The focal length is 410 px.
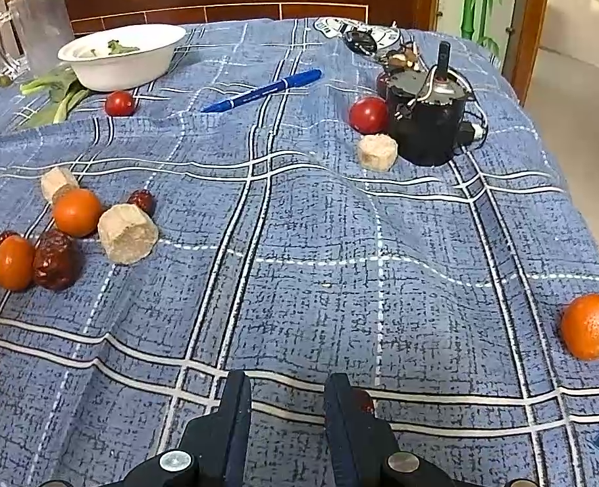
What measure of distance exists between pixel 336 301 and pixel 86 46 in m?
0.448

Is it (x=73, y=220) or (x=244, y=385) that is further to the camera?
(x=73, y=220)

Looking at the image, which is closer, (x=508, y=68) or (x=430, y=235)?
(x=430, y=235)

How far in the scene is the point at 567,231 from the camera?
212 millimetres

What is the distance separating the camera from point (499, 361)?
0.533ft

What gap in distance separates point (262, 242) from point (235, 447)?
15.2 centimetres

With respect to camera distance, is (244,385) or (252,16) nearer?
(244,385)

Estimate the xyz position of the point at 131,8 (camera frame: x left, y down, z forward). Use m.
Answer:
(0.457, -0.672, 0.924)

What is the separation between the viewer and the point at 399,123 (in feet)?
0.878

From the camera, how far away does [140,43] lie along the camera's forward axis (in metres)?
0.441

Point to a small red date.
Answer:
(363, 403)

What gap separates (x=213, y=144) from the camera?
0.993 feet

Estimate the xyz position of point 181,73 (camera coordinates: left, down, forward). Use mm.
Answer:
(133, -198, 422)

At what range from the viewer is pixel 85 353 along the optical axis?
17.4 centimetres

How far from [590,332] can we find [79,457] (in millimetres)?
229

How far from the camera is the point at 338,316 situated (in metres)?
0.189

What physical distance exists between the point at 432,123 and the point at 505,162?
0.062 m

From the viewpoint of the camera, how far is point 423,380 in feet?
0.526
